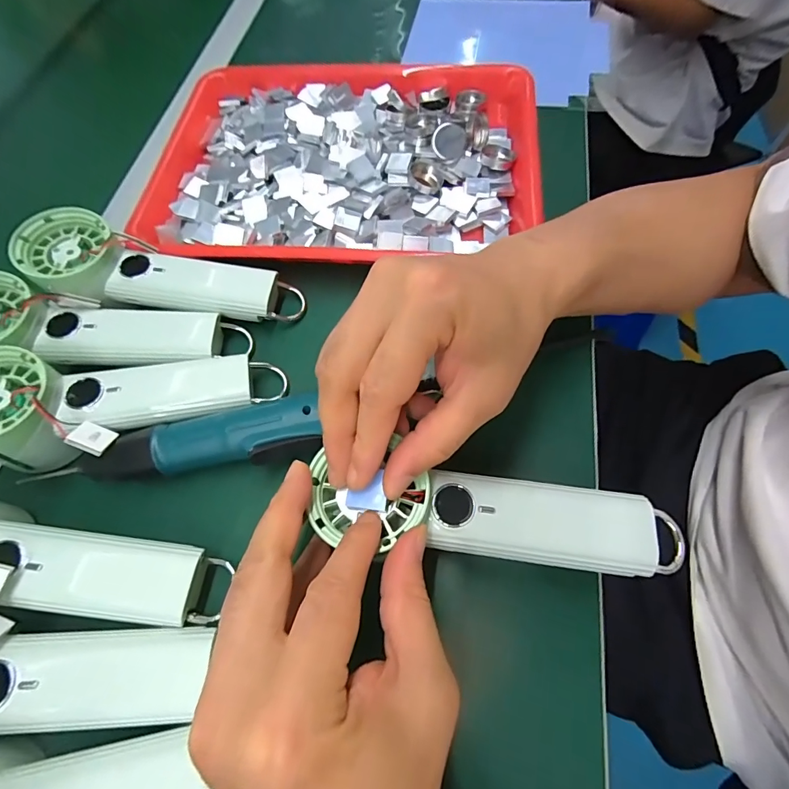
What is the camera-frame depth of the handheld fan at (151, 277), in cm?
30.9
